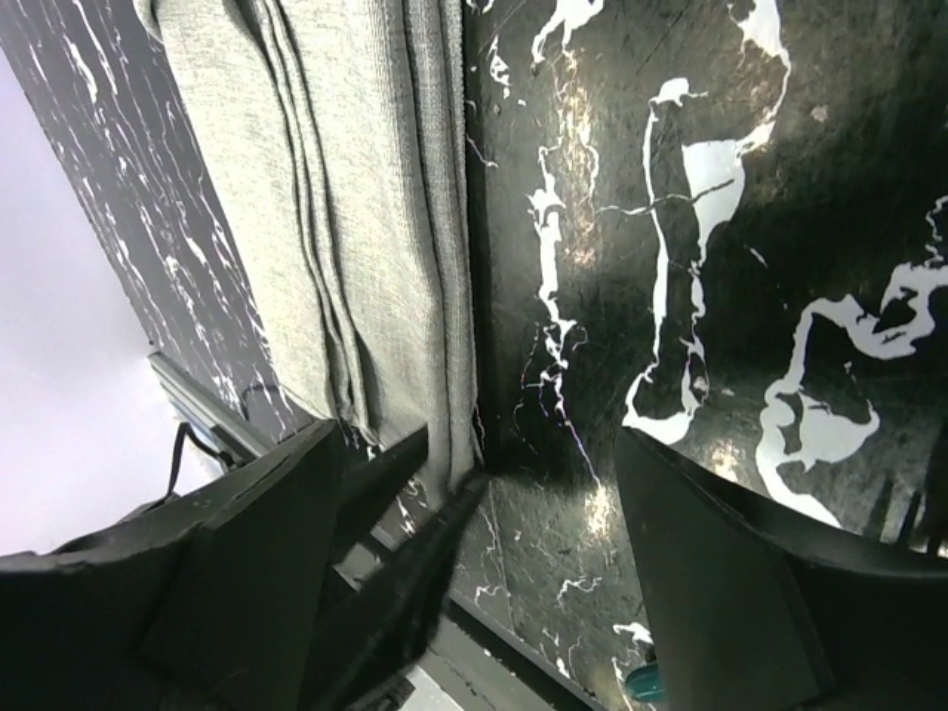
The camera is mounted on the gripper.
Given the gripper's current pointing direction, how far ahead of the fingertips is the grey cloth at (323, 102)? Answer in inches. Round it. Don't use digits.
Four inches.
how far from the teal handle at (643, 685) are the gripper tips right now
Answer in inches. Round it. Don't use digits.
Five inches.
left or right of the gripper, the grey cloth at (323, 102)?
Left.
